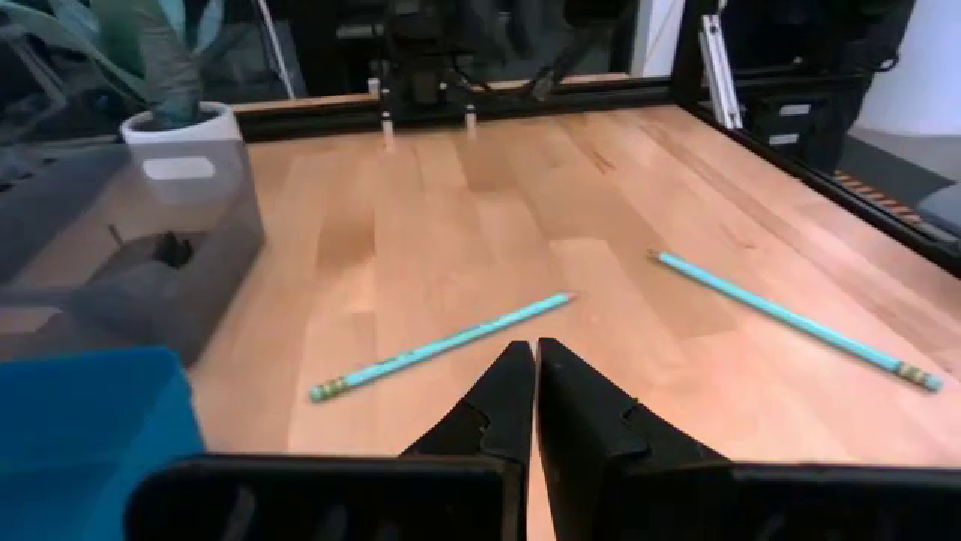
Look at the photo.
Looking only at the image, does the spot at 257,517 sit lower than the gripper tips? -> Yep.
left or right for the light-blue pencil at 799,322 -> That's right.
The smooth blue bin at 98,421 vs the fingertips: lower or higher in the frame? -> In the frame, the smooth blue bin at 98,421 appears lower than the fingertips.
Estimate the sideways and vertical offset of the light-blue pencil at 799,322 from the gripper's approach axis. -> Go 193 mm to the right and 80 mm down.
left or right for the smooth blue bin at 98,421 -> That's left.
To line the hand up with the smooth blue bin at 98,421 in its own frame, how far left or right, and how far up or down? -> The in-plane displacement from the gripper axis to the smooth blue bin at 98,421 amounts to 200 mm to the left and 93 mm down.
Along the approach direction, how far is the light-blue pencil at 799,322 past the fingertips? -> Looks like 187 mm.
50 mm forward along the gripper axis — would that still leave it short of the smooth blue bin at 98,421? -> Yep.
